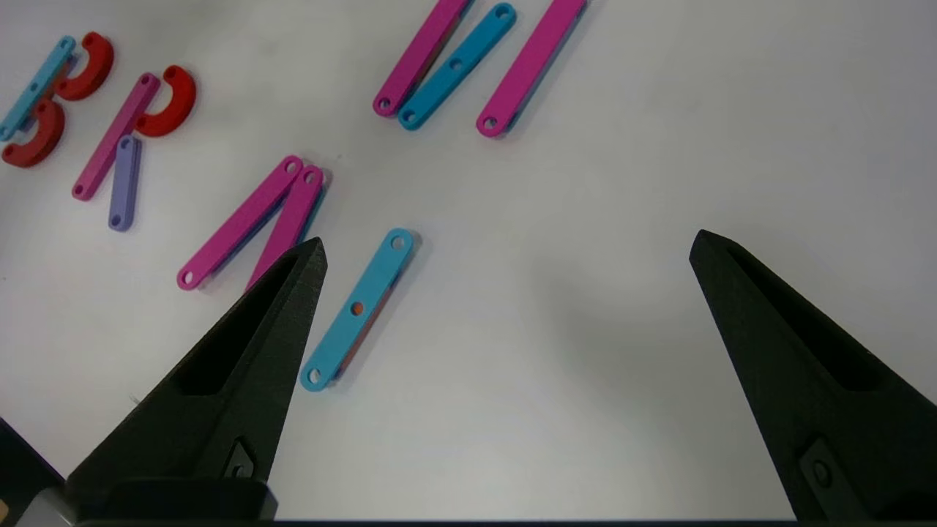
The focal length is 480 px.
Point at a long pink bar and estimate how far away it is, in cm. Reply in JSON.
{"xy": [265, 196], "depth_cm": 34.7}
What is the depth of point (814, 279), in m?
0.26
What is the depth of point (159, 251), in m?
0.38
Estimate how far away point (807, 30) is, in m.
0.29
